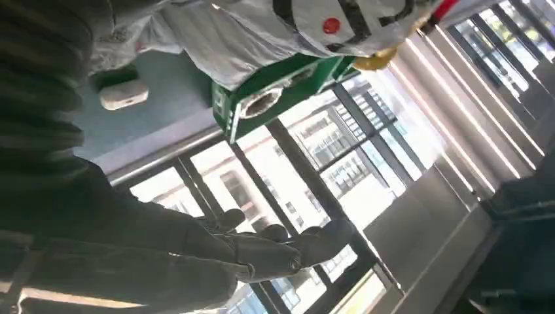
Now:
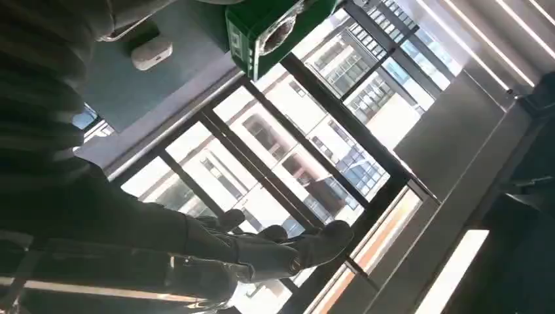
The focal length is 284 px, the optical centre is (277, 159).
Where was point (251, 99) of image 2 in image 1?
[232, 155]
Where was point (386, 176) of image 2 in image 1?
[353, 256]
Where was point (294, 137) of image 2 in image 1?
[266, 199]
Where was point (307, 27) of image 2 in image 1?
[292, 100]
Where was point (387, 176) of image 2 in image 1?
[354, 256]
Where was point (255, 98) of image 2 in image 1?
[235, 155]
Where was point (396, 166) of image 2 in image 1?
[364, 247]
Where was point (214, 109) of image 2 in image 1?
[191, 158]
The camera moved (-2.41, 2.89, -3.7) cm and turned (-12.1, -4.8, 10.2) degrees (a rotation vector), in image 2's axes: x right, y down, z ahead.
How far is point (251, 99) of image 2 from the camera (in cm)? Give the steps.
Match in image 1: (232, 155)
Lens distortion: small
Corrected for the turn = (232, 155) rotated by (12.1, 4.8, -10.2) degrees = (250, 101)
Parallax in y = 101 - 99 = 2 px, too small to triangulate
Estimated depth: about 333.5 cm
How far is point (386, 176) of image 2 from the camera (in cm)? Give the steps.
Match in image 1: (353, 256)
Lens distortion: small
Corrected for the turn = (353, 256) rotated by (12.1, 4.8, -10.2) degrees = (386, 178)
Parallax in y = 178 - 176 = 2 px, too small to triangulate
Estimated depth: about 337.8 cm
